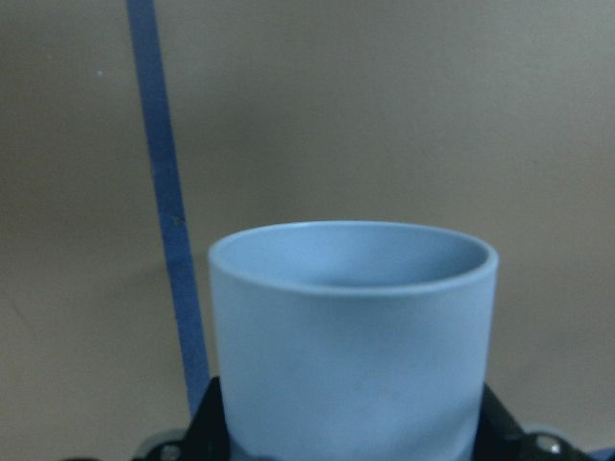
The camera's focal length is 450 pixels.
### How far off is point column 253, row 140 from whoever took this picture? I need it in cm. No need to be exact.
It's 18 cm away.

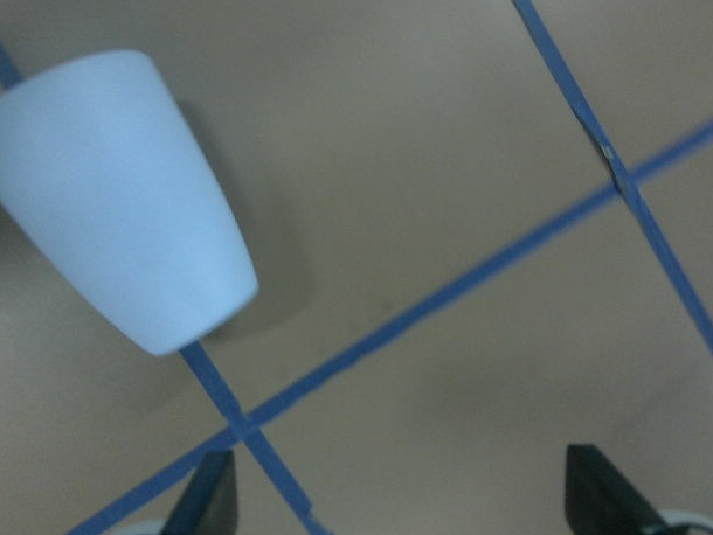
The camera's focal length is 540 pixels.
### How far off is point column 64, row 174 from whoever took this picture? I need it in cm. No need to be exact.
It's 18 cm away.

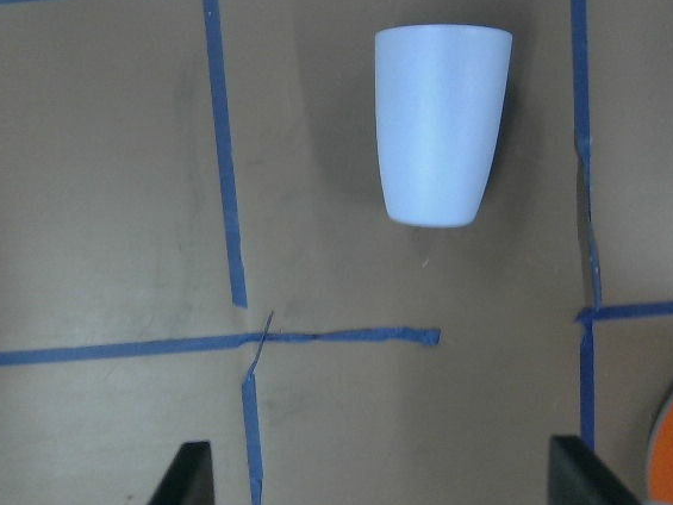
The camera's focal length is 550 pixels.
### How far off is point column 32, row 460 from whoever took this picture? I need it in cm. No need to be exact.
It's 39 cm away.

